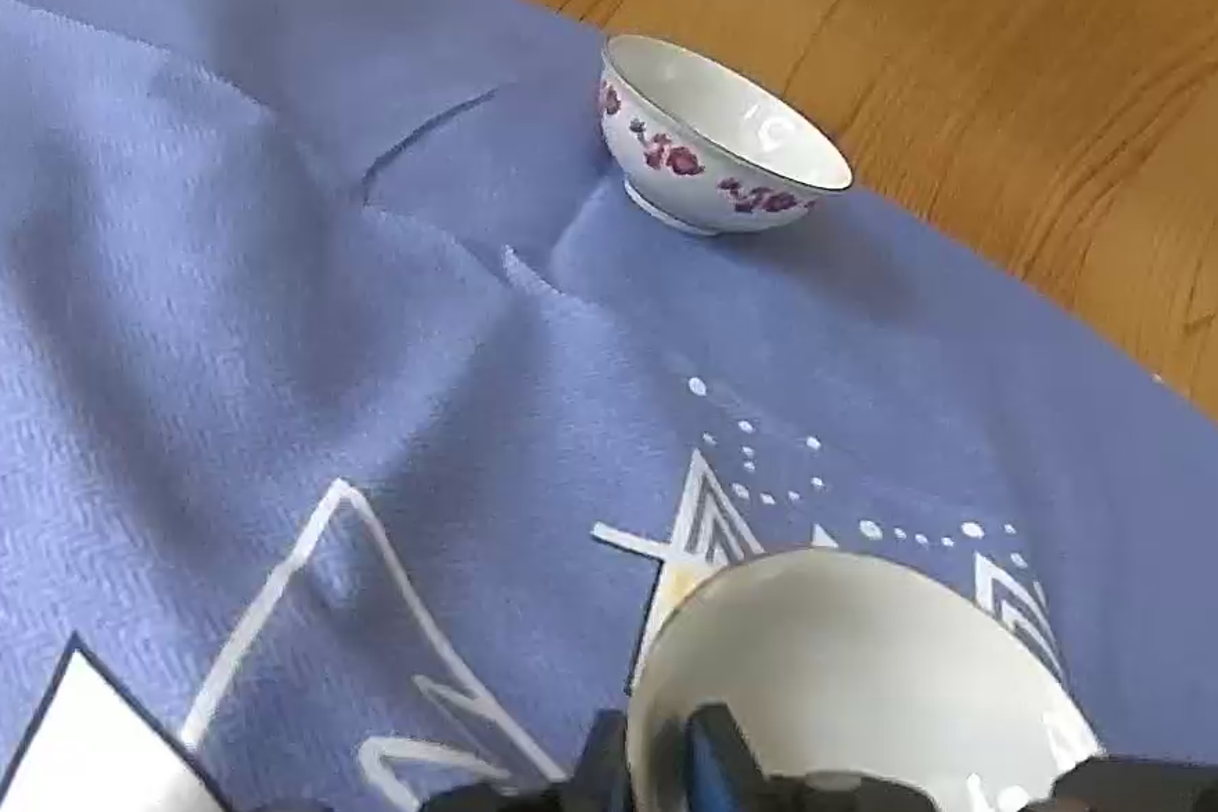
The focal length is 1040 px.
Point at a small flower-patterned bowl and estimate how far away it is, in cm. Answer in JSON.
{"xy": [708, 154], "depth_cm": 28.7}
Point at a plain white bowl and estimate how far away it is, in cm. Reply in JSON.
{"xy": [840, 660], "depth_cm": 18.2}
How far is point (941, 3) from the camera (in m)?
0.455
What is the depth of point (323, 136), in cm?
26.2
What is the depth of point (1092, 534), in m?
0.319
